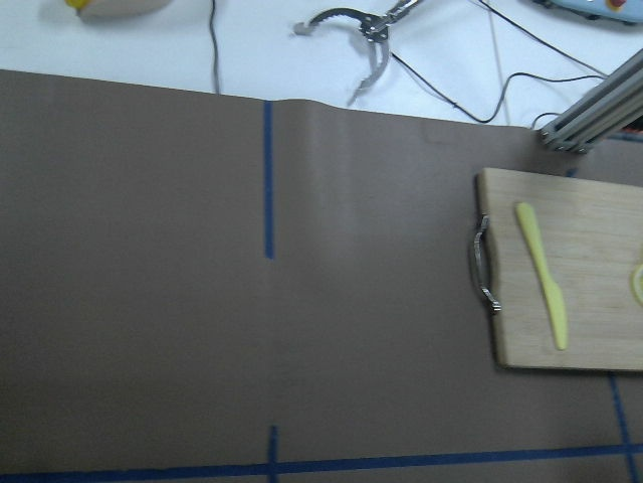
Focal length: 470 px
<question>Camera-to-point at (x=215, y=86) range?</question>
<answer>0.652m</answer>
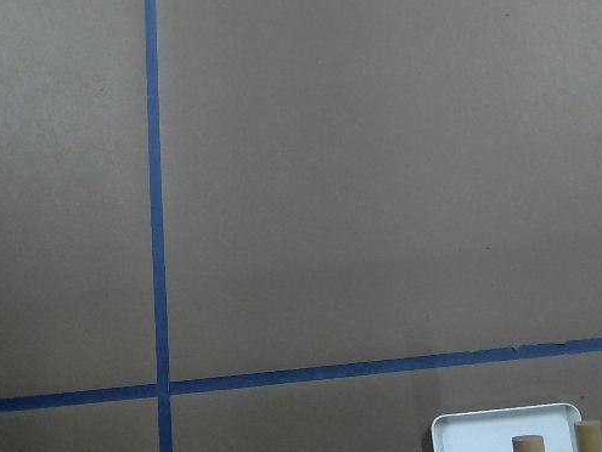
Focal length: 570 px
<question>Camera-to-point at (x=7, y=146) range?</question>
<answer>0.502m</answer>
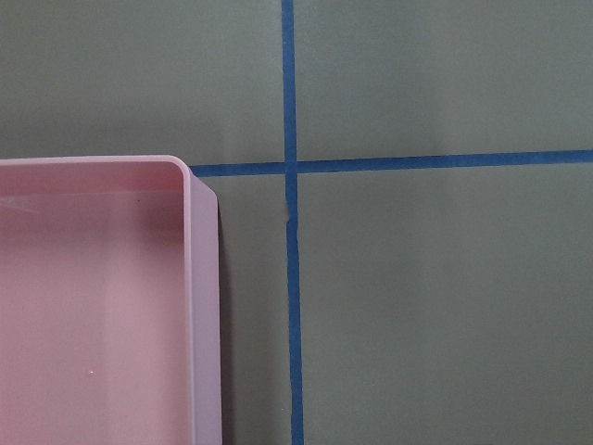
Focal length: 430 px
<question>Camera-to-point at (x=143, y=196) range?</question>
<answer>0.371m</answer>
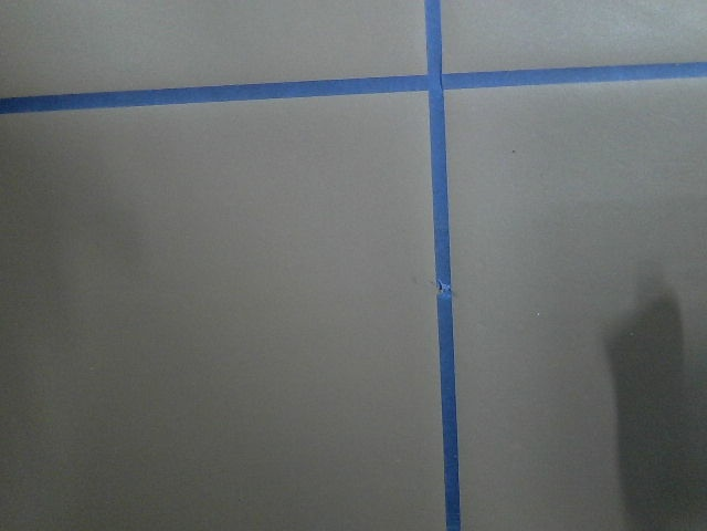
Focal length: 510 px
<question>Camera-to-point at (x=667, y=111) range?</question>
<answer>0.334m</answer>
